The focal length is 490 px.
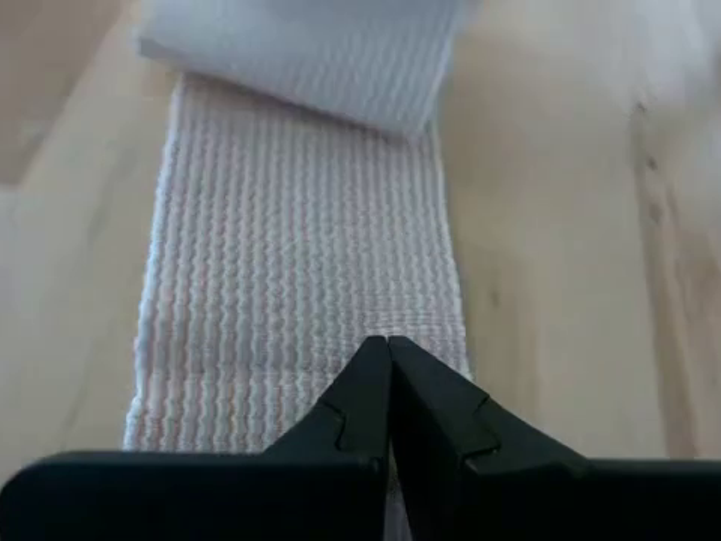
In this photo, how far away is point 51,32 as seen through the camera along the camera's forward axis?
5.04 inches

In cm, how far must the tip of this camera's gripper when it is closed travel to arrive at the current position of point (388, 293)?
1.8

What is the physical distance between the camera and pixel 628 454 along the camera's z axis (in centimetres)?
12.2

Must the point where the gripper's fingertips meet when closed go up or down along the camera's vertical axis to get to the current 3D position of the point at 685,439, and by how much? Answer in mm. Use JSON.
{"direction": "down", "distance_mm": 24}

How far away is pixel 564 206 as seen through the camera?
15.3 centimetres

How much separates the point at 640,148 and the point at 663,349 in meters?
0.076

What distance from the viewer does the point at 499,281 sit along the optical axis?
0.134 metres

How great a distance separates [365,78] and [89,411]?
0.346 ft

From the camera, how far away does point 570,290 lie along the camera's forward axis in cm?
13.9

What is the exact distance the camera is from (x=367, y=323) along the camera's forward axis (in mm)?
116

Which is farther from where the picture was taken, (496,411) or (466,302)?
(466,302)

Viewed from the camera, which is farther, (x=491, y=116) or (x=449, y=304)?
(x=491, y=116)

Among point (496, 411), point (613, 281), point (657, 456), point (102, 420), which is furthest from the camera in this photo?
point (613, 281)

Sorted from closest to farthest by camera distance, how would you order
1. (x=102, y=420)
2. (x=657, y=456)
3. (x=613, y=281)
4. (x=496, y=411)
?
1. (x=496, y=411)
2. (x=102, y=420)
3. (x=657, y=456)
4. (x=613, y=281)

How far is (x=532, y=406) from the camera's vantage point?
12.0 cm

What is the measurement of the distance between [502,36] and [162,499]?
0.192 meters

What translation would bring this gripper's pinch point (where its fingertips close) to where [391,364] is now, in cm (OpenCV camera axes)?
(0.1, -0.3, -2.0)

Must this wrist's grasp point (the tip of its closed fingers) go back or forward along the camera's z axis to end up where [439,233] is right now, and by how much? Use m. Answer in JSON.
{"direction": "forward", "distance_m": 0.024}

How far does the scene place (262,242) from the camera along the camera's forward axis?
0.117 m

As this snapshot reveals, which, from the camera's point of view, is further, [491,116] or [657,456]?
[491,116]

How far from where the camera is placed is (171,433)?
0.307 ft

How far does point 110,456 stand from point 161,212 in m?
0.088

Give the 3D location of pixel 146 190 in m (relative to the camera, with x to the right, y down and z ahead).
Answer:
(-0.052, -0.020, 0.116)

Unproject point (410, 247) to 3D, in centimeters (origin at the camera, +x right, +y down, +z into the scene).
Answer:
(1.3, -0.6, 12.9)

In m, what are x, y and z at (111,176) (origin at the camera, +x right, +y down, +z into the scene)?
(-0.060, -0.023, 0.115)

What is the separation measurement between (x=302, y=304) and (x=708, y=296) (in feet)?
0.416

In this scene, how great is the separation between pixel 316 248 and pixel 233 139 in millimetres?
38
